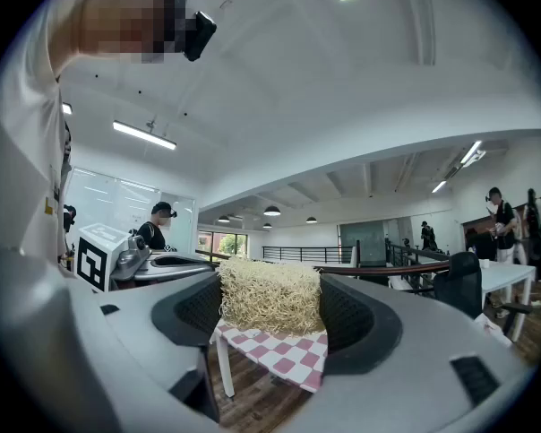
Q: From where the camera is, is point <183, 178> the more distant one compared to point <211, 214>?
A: No.
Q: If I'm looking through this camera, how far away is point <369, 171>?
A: Approximately 3.63 m.
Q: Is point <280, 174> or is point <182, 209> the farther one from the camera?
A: Point <182, 209>.
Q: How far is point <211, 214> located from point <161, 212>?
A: Approximately 4.96 m.
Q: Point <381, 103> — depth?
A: Approximately 1.03 m.
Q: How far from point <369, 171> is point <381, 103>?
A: Approximately 3.20 m.
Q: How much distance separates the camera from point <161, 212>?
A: Approximately 1.63 m.
